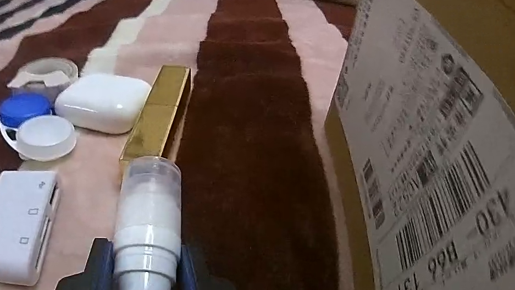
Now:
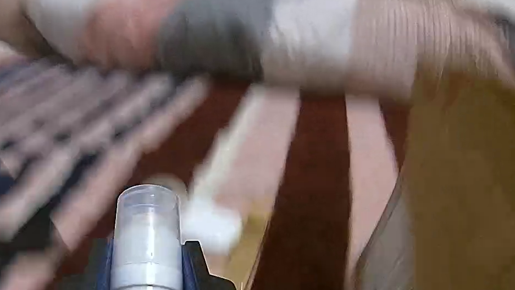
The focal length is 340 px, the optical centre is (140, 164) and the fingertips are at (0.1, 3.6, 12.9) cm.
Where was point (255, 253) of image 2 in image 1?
[173, 111]
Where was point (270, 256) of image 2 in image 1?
[202, 120]
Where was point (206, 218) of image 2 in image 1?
[105, 87]
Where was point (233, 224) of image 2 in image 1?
[141, 89]
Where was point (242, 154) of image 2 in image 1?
[152, 34]
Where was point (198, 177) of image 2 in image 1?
[96, 58]
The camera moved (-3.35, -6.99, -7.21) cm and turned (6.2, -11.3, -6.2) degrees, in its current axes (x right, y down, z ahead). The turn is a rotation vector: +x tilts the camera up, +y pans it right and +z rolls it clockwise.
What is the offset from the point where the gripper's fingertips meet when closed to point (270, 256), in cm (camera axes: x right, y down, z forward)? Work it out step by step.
Same point in image 1: (202, 120)
Lens distortion: too large to triangulate
Depth ~ 24.2 cm
Right of the camera ~ 10.0 cm
Down from the camera ~ 7.1 cm
From the fingertips = (right, down, depth) - fingertips = (10.0, 7.1, 24.2) - (0.1, 3.6, 12.9) = (9.9, 3.5, 11.3) cm
Would closing now pinch that exact spot? no
